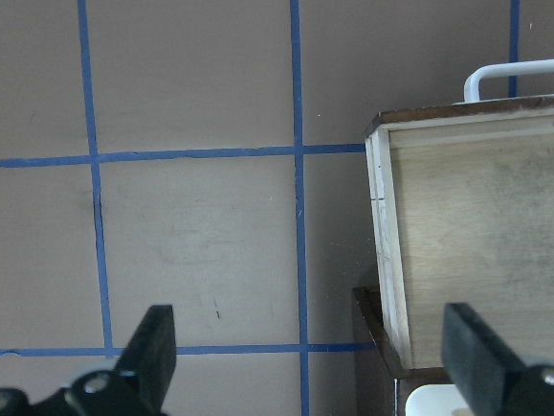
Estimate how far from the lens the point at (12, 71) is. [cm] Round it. 51 cm.
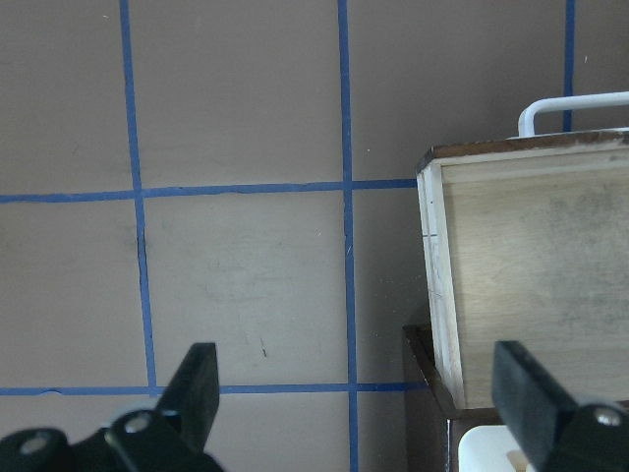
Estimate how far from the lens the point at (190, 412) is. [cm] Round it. 12 cm.
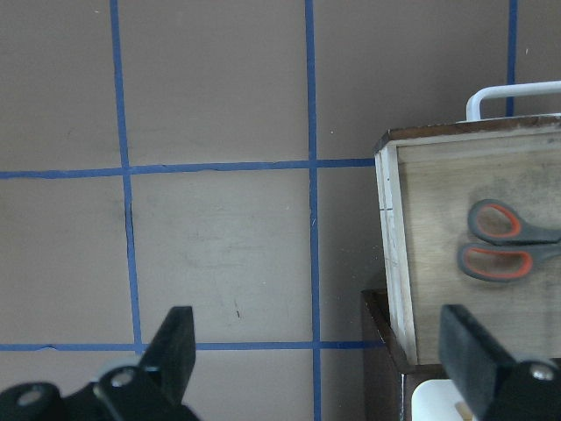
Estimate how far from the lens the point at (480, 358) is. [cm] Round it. 11 cm.
